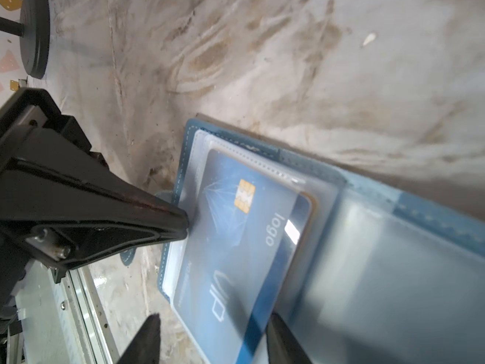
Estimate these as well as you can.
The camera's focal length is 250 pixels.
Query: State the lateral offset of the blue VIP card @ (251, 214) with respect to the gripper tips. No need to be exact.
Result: right: 15 millimeters
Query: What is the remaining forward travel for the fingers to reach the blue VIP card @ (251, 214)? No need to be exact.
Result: about 22 millimeters
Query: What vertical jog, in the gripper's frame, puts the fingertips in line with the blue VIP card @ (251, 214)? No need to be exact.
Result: up: 34 millimeters
